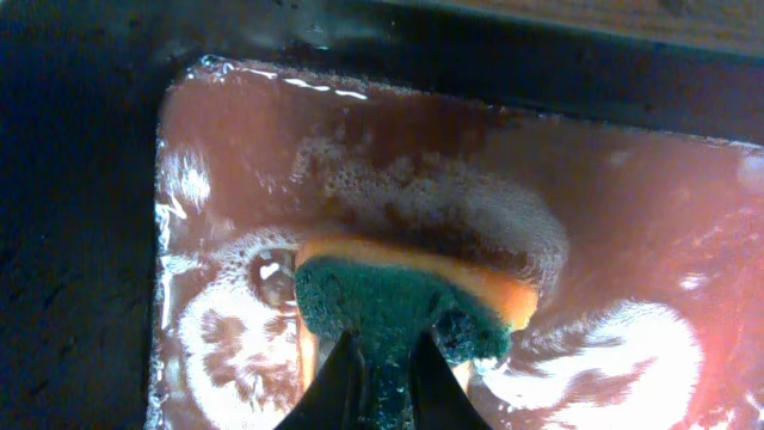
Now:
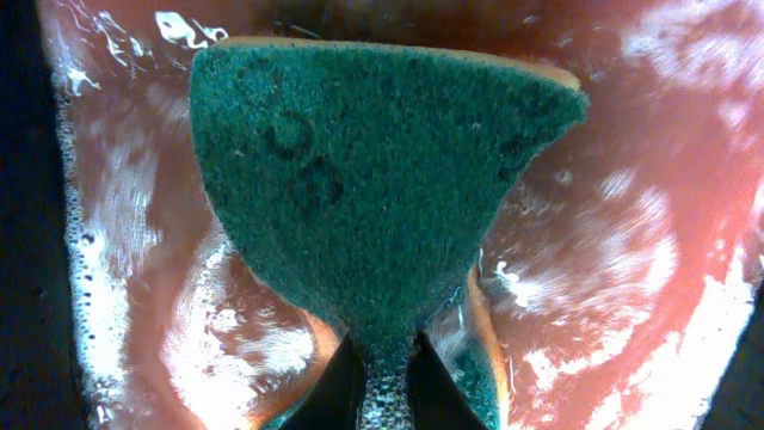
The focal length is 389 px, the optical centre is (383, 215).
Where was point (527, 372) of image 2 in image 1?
out of view
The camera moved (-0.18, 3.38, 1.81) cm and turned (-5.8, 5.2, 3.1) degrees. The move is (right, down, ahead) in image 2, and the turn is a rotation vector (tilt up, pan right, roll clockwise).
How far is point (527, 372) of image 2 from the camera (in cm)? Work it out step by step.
In image 1: out of view, so can't triangulate
Depth by eye ≈ 10.8 cm
